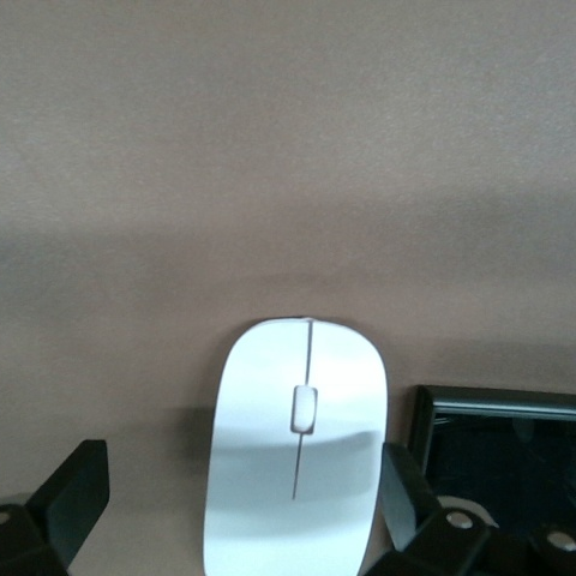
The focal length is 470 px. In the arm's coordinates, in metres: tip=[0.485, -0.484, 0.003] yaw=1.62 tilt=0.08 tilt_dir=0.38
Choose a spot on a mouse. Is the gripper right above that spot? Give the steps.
Mouse: pixel (300, 414)
Spot straight below the gripper: (244, 469)
Error right in the image: about 0.018 m
Error up in the image: about 0.026 m
Image right, in the arm's axes = (cos(yaw), sin(yaw)) = (cos(1.62), sin(1.62)) = (-0.049, 0.999)
Image up, in the arm's axes = (-sin(yaw), cos(yaw)) = (-0.999, -0.049)
Move = error right * image right + error up * image up = 0.018 * (-0.049, 0.999) + 0.026 * (-0.999, -0.049) = (-0.027, 0.017) m
Goal = tip + move = (0.485, -0.484) + (-0.027, 0.017) = (0.458, -0.467) m
Distance to move = sqrt((-0.027)^2 + 0.017^2) = 0.032 m
Lined up (within 0.02 m)? 0.032 >= 0.02, so no
